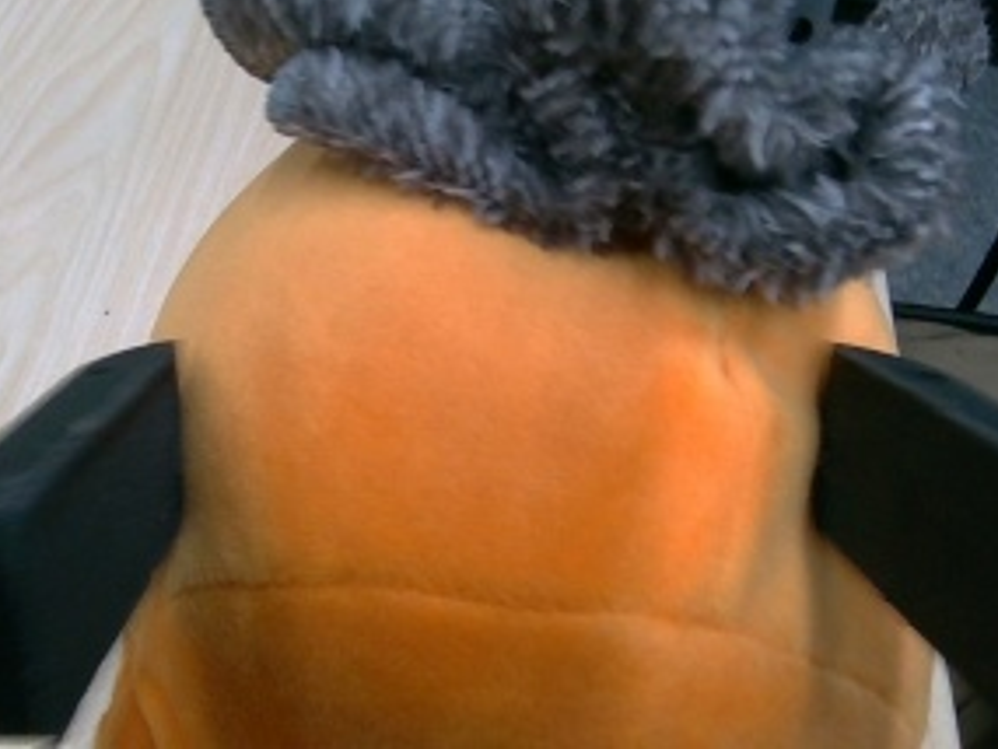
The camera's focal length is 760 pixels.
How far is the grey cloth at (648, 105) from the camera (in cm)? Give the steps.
Actual size ≈ 7.4 cm
Opposite edges: (267, 105), (961, 105)
Size in pixels = 961 - 267 = 694 px
Distance from the camera = focal length · actual size / size in pixels = 760 · 7.4 / 694 = 8.1 cm
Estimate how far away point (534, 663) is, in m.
0.077
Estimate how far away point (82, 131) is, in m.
0.248
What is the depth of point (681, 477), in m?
0.083
